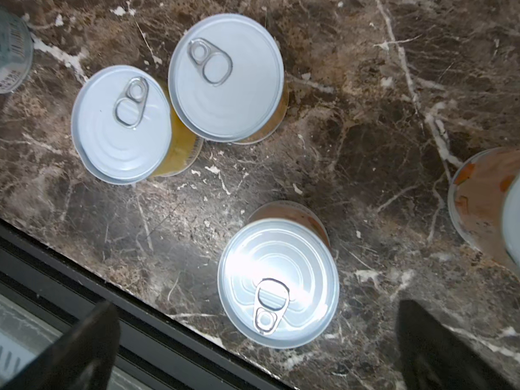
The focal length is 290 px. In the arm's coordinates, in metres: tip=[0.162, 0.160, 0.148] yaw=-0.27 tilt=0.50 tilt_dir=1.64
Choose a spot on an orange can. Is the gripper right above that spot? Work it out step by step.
Orange can: pixel (278, 281)
Going straight down, the gripper lands at: (277, 241)
Gap right in the image ~ 0.000 m
Gap up in the image ~ -0.023 m
Image right, in the arm's axes = (cos(yaw), sin(yaw)) = (cos(-0.27), sin(-0.27)) = (0.964, -0.267)
Image up, in the arm's axes = (-sin(yaw), cos(yaw)) = (0.267, 0.964)
Move = gap right * image right + gap up * image up = 0.000 * (0.964, -0.267) + (-0.023) * (0.267, 0.964) = (-0.006, -0.022) m
Goal = tip + move = (0.162, 0.160) + (-0.006, -0.022) = (0.156, 0.138) m
Length of the move = sqrt((-0.006)**2 + (-0.022)**2) = 0.023 m
Lined up (within 0.02 m)? 0.023 >= 0.02, so no
